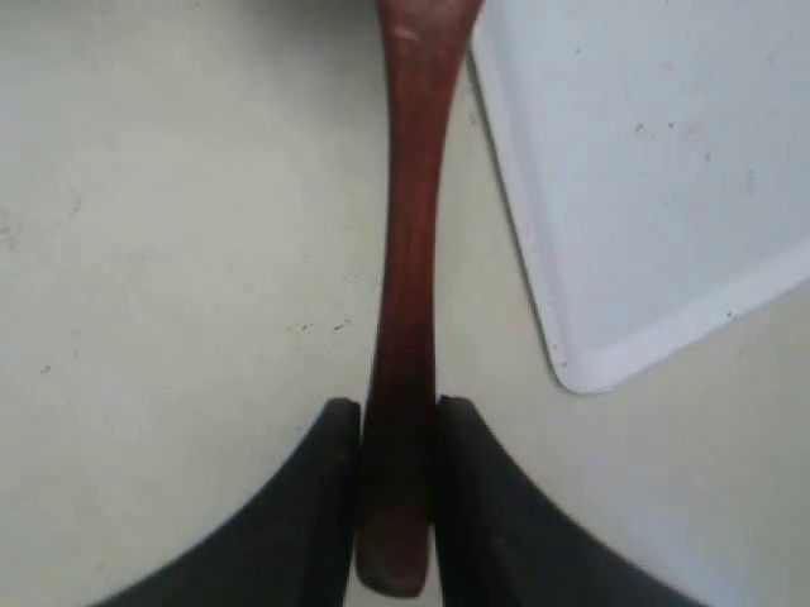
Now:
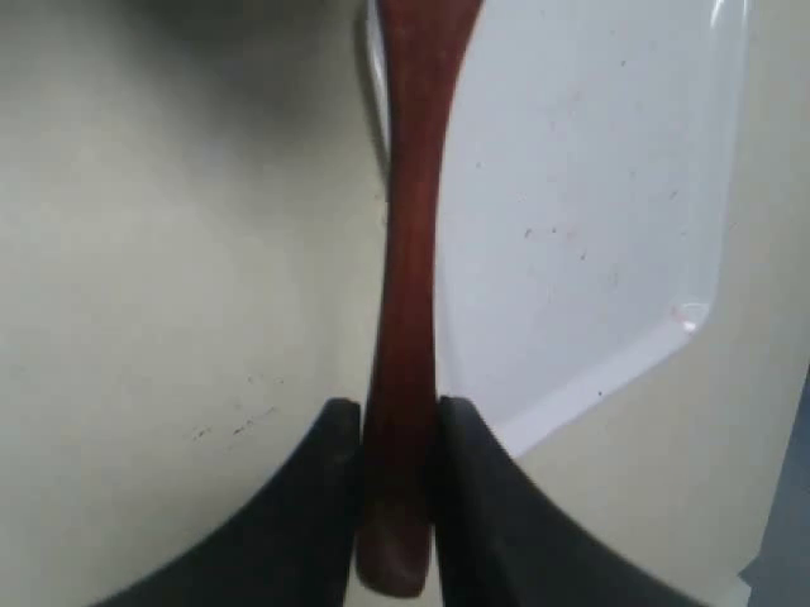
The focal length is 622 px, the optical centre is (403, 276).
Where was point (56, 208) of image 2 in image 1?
[159, 107]
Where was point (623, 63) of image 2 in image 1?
out of view
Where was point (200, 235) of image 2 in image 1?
[291, 135]
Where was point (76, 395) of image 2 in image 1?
[191, 284]
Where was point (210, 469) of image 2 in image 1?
[314, 363]
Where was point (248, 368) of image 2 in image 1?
[344, 268]
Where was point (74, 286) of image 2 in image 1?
[181, 182]
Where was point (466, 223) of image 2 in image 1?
[567, 121]
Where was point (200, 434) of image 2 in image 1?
[303, 329]
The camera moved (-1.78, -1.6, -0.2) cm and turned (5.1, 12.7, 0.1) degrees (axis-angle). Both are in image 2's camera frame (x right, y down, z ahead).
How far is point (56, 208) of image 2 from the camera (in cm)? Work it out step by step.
In image 1: (159, 107)
Lens distortion: small
Corrected for the turn = (159, 107) rotated by (-5.1, -12.7, -0.1) degrees = (-11, 149)
Disparity in x = -11 − 56 = -67 px
Pixels from centre = -11 − 403 = -414 px
Depth = (focal length × move right − pixels from centre × move ahead) / disparity = (622 × (-1.78) − (-414) × (-0.2)) / (-67) = (-1107.16 − 82.8) / (-67) = -1189.96 / (-67) = 17.8 cm
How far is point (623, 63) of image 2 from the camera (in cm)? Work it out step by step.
In image 1: out of view, so can't triangulate
Depth by eye ≈ 26.7 cm
